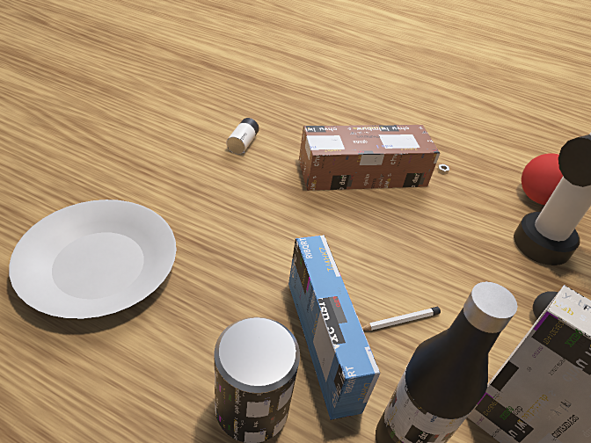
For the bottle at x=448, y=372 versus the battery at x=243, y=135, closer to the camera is the bottle.
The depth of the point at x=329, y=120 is 35.4 inches.
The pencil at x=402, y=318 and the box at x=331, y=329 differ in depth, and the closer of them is the box.
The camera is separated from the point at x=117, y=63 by 38.2 inches.
